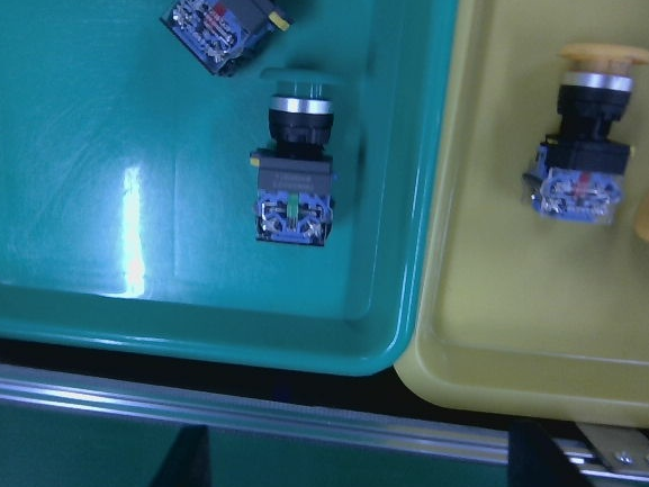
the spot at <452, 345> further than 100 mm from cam Yes.
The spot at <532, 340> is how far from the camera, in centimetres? 28.6
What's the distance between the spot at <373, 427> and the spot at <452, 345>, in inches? 2.8
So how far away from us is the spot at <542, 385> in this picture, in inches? 10.6
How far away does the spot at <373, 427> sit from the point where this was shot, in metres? 0.241
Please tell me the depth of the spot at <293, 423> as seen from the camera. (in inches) 9.3
